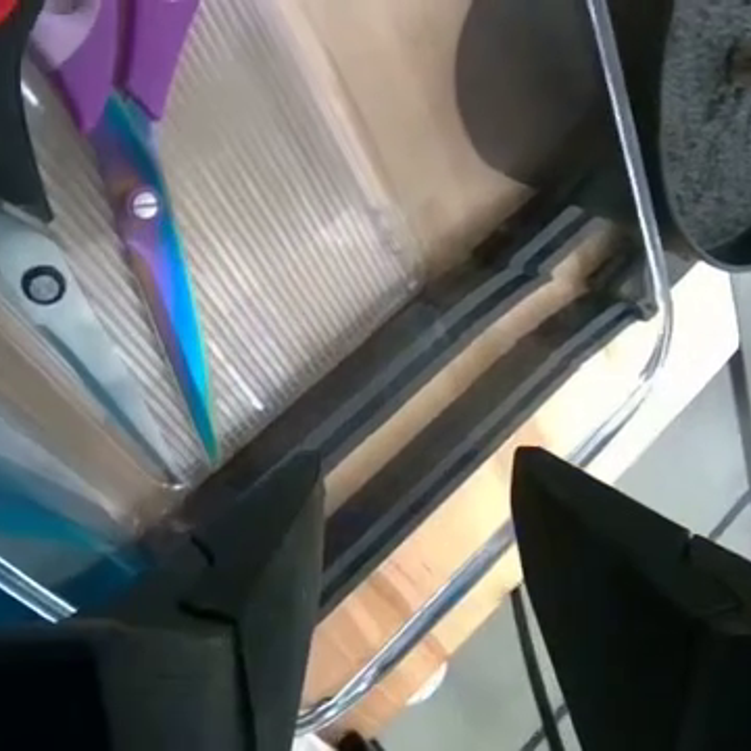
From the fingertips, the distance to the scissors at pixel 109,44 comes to 14.4 centimeters.
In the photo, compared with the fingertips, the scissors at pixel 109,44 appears higher.
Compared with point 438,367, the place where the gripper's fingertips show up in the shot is lower.
